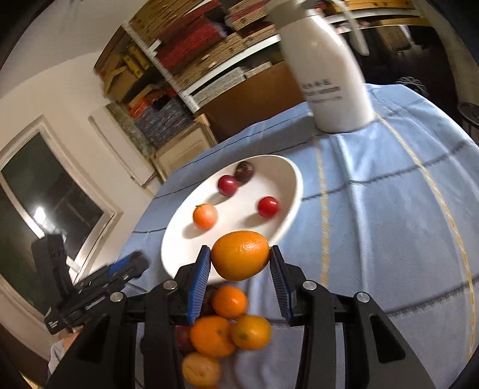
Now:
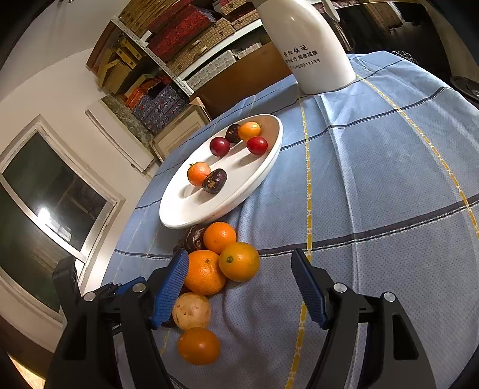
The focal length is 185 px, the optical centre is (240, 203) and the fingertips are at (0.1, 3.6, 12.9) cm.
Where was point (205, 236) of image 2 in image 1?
[214, 303]
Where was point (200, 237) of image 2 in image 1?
[209, 301]
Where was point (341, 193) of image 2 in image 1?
[357, 269]
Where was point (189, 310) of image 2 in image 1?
[200, 371]
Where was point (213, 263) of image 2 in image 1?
[225, 333]
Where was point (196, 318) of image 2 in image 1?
[207, 378]
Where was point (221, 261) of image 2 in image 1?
[234, 335]
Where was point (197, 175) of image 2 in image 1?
[203, 219]
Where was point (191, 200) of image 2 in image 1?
[195, 244]
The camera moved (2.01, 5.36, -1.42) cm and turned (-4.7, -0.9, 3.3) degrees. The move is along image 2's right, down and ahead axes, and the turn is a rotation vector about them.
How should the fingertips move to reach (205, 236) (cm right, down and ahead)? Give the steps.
In image 1: (214, 303)
Lens distortion: too large to triangulate
Depth: about 19.3 cm
Right of the camera: about -3.8 cm
Down from the camera: about 3.5 cm
Offset = (right, down, depth) - fingertips = (-3.8, 3.5, 19.3) - (0.1, 3.6, 12.9) = (-3.9, -0.1, 6.4) cm
Between the fingers? no
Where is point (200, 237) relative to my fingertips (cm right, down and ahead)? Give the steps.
In image 1: (209, 301)
Lens distortion: too large to triangulate
Depth: about 19.9 cm
Right of the camera = (x - centre x) * depth / focal length = (200 - 240) * 19.9 / 185 = -4.3 cm
Down from the camera = (y - centre y) * depth / focal length = (237 - 203) * 19.9 / 185 = 3.7 cm
Offset = (right, down, depth) - fingertips = (-4.3, 3.7, 19.9) - (0.1, 3.6, 12.9) = (-4.4, 0.1, 7.0) cm
Between the fingers? no
